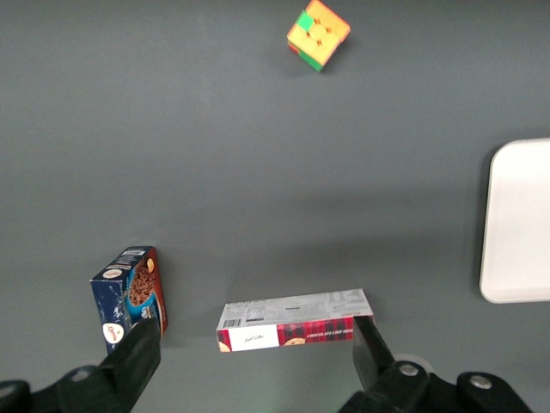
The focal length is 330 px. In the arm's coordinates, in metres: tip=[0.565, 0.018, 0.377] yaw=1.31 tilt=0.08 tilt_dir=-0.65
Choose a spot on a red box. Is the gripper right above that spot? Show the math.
Red box: at (292, 321)
Going straight down, the gripper lands at: (275, 188)
Error right in the image ≈ 0.027 m
Error up in the image ≈ -0.189 m
Image right, in the arm's axes = (cos(yaw), sin(yaw)) = (cos(1.31), sin(1.31)) = (0.258, 0.966)
Image up, in the arm's axes = (-sin(yaw), cos(yaw)) = (-0.966, 0.258)
Move = error right · image right + error up · image up = 0.027 · (0.258, 0.966) + (-0.189) · (-0.966, 0.258) = (0.190, -0.023) m
Target = tip + move = (0.565, 0.018) + (0.190, -0.023) = (0.755, -0.005) m
Length of the move = √(0.190² + (-0.023)²) = 0.191 m
Lined up (within 0.02 m)? 0.191 ≥ 0.02, so no
